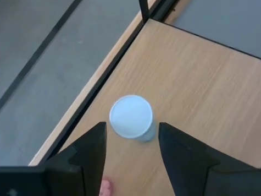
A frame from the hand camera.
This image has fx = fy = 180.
What translation, sideways and vertical only, points the jaws at the white-capped bottle located at (131, 117)?
Left: 2 mm; up: 9 mm.
